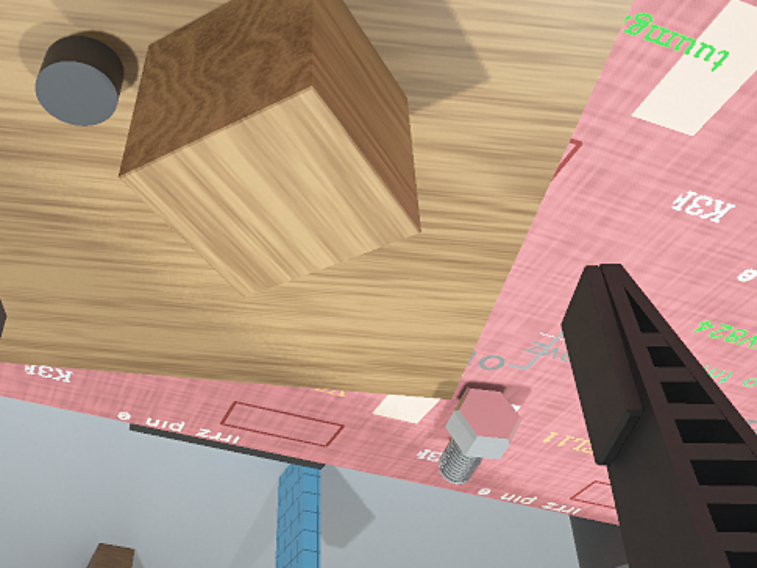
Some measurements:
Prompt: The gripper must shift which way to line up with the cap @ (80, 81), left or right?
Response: Left

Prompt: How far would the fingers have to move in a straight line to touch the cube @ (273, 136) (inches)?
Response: 3.0 inches

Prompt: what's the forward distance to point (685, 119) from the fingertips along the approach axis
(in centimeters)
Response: 12.1 centimeters

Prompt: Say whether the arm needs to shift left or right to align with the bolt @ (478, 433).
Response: Right

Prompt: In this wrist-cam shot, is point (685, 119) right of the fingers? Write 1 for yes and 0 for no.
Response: 1

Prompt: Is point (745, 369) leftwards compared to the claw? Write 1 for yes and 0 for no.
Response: 0

